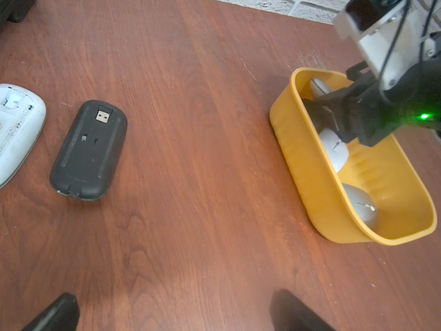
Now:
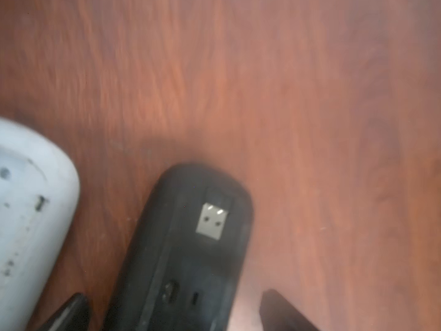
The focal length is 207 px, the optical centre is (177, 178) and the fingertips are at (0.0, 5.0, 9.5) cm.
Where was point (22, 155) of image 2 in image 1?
[24, 93]
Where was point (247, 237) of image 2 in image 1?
[120, 123]
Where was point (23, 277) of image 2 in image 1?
[23, 130]
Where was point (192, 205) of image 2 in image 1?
[93, 110]
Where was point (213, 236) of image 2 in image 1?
[103, 121]
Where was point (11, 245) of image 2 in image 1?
[19, 118]
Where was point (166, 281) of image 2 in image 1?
[82, 134]
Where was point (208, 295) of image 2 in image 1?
[102, 140]
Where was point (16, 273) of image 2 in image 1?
[20, 127]
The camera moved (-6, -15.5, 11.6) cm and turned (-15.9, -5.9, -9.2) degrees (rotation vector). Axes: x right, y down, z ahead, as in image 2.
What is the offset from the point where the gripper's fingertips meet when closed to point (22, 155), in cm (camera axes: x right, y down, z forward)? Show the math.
Match in image 1: (24, 93)
Lens distortion: small, but non-square pixels can throw off triangulation
Estimated depth ≈ 8.1 cm
Right of the camera = (x − centre x) × depth / focal length = (22 − 177) × 8.1 / 207 = -6.1 cm
Down from the camera = (y − centre y) × depth / focal length = (155 − 178) × 8.1 / 207 = -0.9 cm
Offset = (right, down, depth) − fingertips = (-6.1, -0.9, 8.1) − (0.0, 5.0, 9.5) = (-6.1, -5.9, -1.4) cm
Between the fingers? no
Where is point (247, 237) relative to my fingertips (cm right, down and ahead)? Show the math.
Match in image 1: (120, 123)
Lens distortion: small
Without the rotation = (120, 123) rotated by (15.9, 5.9, 9.2) degrees = (152, 49)
Disparity in y = 49 − 237 = -188 px
Pixels from centre = 49 − 178 = -129 px
Depth = (focal length × move down − pixels from centre × move ahead) / disparity = (207 × (-15.5) − (-129) × 11.6) / (-188) = (-3208.5 − (-1496.4)) / (-188) = -1712.1 / (-188) = 9.1 cm
Right of the camera ≈ 3.1 cm
Down from the camera ≈ 2.4 cm
Offset = (right, down, depth) − fingertips = (3.1, 2.4, 9.1) − (0.0, 5.0, 9.5) = (3.1, -2.6, -0.4) cm
Between the fingers? no
